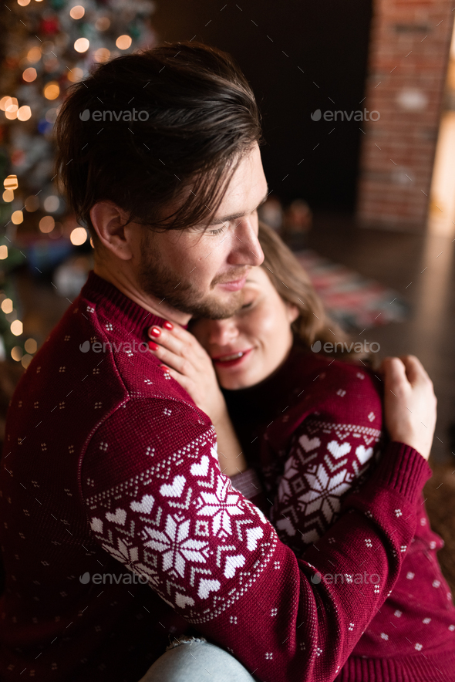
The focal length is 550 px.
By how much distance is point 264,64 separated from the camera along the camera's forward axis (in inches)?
181

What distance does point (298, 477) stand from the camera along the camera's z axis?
0.97 m

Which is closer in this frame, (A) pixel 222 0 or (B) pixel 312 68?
(A) pixel 222 0

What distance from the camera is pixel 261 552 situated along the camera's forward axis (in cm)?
77

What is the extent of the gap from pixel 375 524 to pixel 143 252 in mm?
589

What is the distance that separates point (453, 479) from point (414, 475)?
848 millimetres

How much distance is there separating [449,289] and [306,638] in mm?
3137

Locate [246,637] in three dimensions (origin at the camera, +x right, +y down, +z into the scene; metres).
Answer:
(0.03, 0.41, 0.76)

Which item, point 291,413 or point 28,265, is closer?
point 291,413

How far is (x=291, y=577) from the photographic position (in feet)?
2.56

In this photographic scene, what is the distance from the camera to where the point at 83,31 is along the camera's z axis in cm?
297

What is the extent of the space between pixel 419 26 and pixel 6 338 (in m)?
3.84

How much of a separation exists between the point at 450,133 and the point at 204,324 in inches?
224

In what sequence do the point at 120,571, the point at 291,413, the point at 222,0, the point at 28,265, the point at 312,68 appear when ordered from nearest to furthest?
the point at 120,571 < the point at 291,413 < the point at 222,0 < the point at 28,265 < the point at 312,68

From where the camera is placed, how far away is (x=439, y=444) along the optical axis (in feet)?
7.03

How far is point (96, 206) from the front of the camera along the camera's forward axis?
37.0 inches

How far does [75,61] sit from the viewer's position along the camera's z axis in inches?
120

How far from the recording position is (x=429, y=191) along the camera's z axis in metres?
4.56

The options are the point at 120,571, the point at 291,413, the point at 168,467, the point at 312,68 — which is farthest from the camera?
the point at 312,68

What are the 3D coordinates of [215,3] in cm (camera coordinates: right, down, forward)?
(-6, -172, 279)

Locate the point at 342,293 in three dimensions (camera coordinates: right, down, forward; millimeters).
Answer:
(741, -305, 3529)

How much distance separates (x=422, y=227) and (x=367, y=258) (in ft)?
2.92

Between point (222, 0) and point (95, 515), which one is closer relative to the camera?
point (95, 515)
